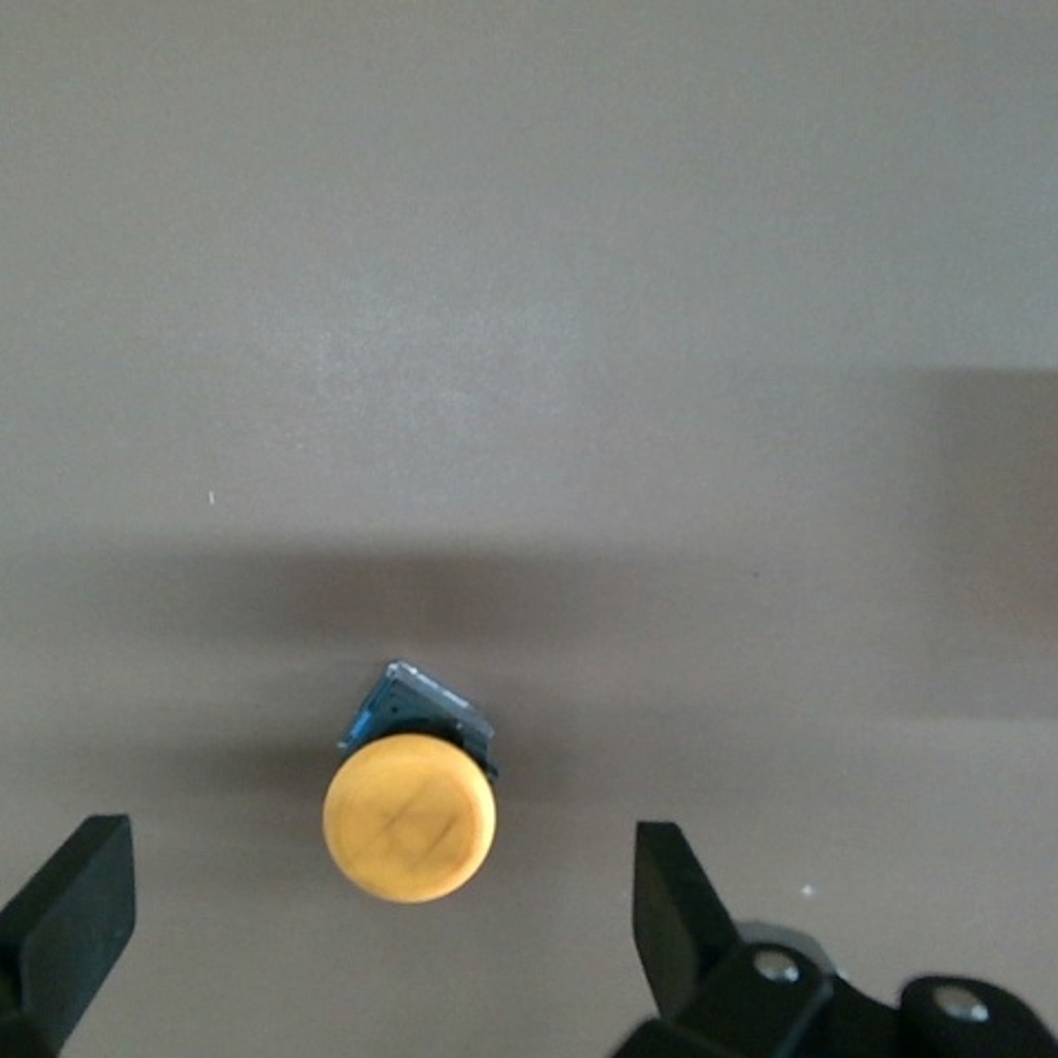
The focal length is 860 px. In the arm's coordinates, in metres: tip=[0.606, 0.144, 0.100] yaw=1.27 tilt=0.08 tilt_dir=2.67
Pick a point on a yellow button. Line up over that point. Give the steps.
Yellow button: pixel (408, 821)
Spot straight below the gripper: (397, 798)
Gap right in the picture: about 0.001 m
Gap up in the picture: about -0.005 m
Picture right, in the arm's axes = (cos(yaw), sin(yaw)) = (cos(1.27), sin(1.27)) = (0.296, 0.955)
Picture up, in the arm's axes = (-sin(yaw), cos(yaw)) = (-0.955, 0.296)
Move = gap right * picture right + gap up * picture up = 0.001 * (0.296, 0.955) + (-0.005) * (-0.955, 0.296) = (0.005, -0.001) m
New position = tip + move = (0.606, 0.144) + (0.005, -0.001) = (0.611, 0.143) m
Length of the move = sqrt(0.005^2 + (-0.001)^2) = 0.005 m
Lined up before the move (within 0.02 m)? 0.005 < 0.02, so yes
